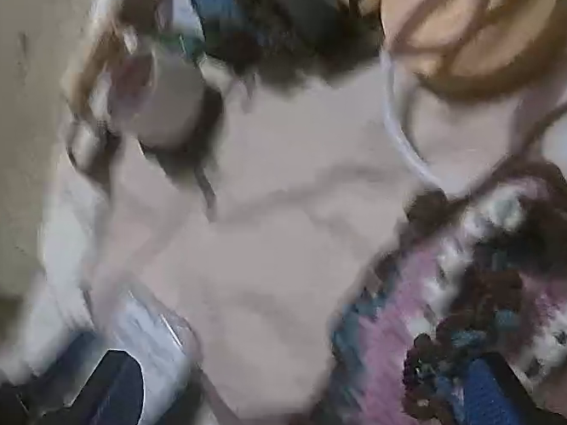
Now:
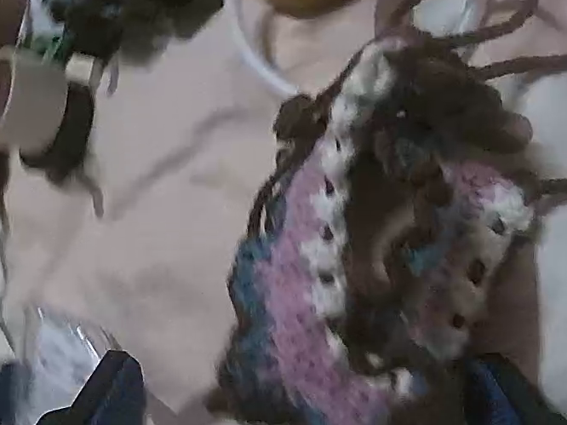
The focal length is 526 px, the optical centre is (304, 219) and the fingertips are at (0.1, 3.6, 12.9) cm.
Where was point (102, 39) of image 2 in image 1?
[245, 56]
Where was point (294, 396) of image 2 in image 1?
out of view
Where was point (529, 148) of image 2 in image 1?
out of view
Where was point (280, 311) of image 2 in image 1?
[373, 364]
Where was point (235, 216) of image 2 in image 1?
[348, 268]
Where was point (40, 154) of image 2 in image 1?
[165, 149]
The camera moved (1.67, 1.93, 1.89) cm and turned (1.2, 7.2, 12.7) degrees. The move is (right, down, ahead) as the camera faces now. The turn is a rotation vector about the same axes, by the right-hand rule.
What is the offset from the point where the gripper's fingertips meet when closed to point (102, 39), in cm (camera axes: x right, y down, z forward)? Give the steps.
Match in image 1: (245, 56)
Lens distortion: too large to triangulate
Estimated depth ≈ 19.8 cm
Right of the camera ≈ -8.4 cm
Down from the camera ≈ -7.5 cm
Offset = (right, down, depth) − fingertips = (-8.4, -7.5, 19.8) − (0.1, 3.6, 12.9) = (-8.5, -11.1, 6.9) cm
Would the fingertips close on that exact spot? no
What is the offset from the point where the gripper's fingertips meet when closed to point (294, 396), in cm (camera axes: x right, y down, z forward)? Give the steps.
Match in image 1: out of view, so can't triangulate
Estimated depth ≈ 11.7 cm
Right of the camera ≈ -0.2 cm
Down from the camera ≈ 4.1 cm
Offset = (right, down, depth) − fingertips = (-0.2, 4.1, 11.7) − (0.1, 3.6, 12.9) = (-0.3, 0.5, -1.2) cm
Would the fingertips close on that exact spot? yes
